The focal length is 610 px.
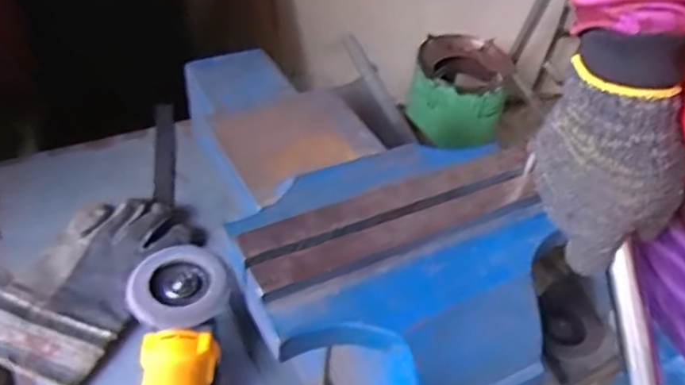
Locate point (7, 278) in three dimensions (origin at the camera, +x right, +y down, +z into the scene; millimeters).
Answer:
(-359, 92, 669)

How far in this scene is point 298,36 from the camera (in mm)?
1693

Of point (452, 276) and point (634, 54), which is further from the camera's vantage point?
point (452, 276)

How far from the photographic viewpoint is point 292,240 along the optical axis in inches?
16.27

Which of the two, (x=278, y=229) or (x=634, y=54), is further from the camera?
(x=278, y=229)

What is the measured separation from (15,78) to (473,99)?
105.5 centimetres

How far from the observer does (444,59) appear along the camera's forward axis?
5.116ft

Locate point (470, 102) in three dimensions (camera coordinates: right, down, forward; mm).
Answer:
(303, -214, 1427)

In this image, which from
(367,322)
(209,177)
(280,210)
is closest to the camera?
(367,322)

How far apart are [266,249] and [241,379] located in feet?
0.861

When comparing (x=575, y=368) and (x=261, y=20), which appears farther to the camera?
(x=261, y=20)

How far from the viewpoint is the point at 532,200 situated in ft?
1.555

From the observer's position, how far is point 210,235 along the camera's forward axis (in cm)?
76.9

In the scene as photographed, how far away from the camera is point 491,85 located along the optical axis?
1.425 meters

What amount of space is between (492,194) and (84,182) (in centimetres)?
55.8

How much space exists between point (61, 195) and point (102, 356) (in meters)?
0.256

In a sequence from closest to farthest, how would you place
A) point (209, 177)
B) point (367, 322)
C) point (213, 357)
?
point (367, 322) < point (213, 357) < point (209, 177)

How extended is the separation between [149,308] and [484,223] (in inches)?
12.27

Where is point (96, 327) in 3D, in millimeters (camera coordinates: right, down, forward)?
(-251, 138, 632)

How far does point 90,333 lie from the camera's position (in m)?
0.628

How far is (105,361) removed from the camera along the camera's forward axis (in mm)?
612

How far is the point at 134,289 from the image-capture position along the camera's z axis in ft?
1.880

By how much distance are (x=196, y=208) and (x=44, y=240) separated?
175mm
